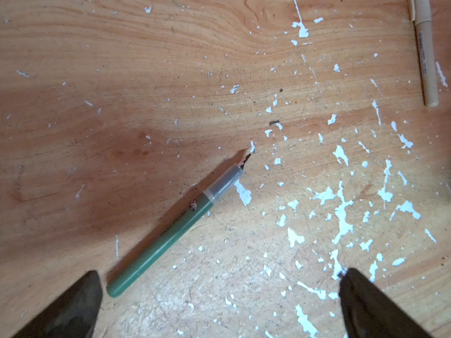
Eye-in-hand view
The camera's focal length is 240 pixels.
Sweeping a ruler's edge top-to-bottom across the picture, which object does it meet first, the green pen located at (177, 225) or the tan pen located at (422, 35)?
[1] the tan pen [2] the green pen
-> [1]
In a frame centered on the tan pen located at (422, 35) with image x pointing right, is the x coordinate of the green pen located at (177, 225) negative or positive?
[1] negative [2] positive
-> [1]
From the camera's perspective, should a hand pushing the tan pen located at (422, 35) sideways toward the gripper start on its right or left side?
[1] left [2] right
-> [2]
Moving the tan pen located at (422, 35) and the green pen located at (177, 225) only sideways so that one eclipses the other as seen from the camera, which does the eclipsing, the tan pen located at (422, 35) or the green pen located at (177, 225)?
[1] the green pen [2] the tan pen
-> [1]
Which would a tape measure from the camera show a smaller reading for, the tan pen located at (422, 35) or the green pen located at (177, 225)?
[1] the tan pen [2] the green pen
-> [2]
